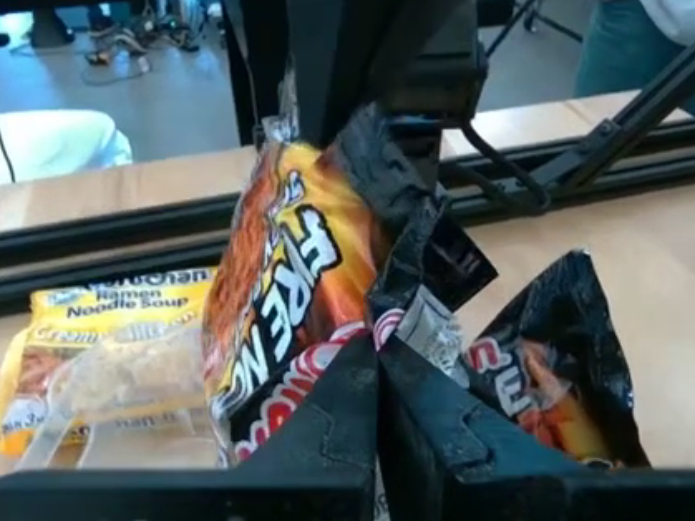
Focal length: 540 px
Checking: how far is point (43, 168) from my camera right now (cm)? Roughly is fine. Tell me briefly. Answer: In camera coordinates, point (43, 168) has a depth of 90 cm.
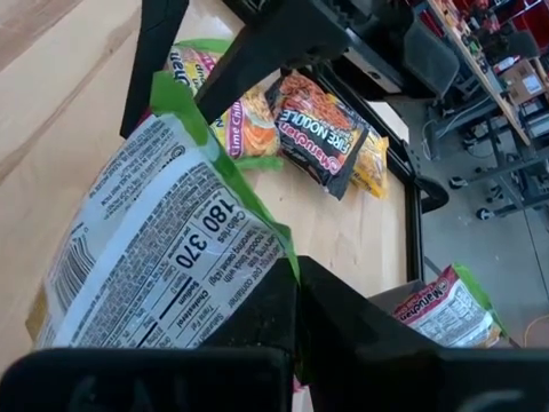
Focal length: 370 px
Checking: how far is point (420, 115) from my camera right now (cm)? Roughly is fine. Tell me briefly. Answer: In camera coordinates, point (420, 115) has a depth of 358 cm.
